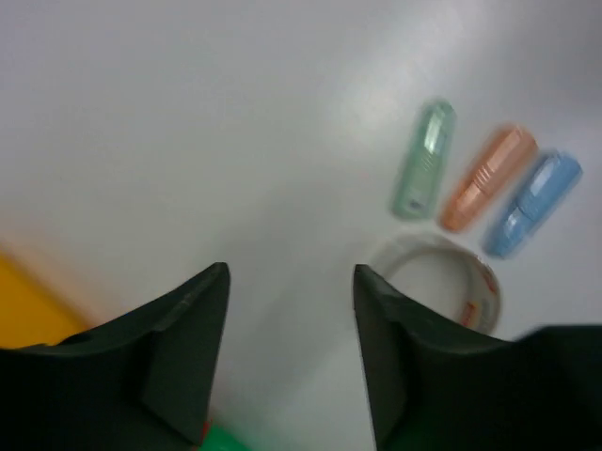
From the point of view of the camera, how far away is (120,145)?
0.942ft

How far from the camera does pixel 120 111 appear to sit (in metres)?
0.283

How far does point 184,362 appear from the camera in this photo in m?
0.097

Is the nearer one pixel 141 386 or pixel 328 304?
pixel 141 386

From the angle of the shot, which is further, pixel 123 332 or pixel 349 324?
pixel 349 324

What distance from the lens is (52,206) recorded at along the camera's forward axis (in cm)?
30.0

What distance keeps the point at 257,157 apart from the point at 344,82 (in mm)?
85

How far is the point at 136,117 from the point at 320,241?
171mm

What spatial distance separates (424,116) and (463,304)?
0.147 metres

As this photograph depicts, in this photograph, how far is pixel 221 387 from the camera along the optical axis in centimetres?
31.4

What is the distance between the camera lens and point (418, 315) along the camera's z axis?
9.0 centimetres

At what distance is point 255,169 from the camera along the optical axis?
0.282 meters

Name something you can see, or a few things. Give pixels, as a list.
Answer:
- tape ring [428, 242]

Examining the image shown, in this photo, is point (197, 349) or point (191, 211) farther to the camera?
point (191, 211)

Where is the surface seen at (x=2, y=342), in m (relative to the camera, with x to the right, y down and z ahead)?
(-0.255, 0.095, 0.308)

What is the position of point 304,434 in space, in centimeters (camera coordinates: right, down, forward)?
(0.1, 17.6, 31.5)

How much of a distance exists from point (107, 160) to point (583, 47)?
35.8cm

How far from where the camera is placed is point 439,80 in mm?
261
